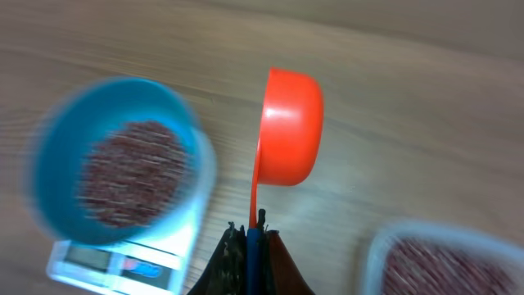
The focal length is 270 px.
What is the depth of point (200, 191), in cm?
31.6
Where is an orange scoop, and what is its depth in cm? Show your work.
Location: (291, 119)
Edge pixels: (257, 147), (316, 155)
Apparent size = sqrt((316 - 257)**2 + (155 - 147)**2) = 60 px
Real size ~ 3.1 cm
Depth = focal length * real size / apparent size = 270 * 3.1 / 60 = 13.9 cm
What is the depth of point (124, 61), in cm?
41.3
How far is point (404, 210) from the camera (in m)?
0.32
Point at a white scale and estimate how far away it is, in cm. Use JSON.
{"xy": [141, 265], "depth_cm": 29.8}
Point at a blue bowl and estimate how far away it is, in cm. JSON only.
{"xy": [120, 101], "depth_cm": 30.1}
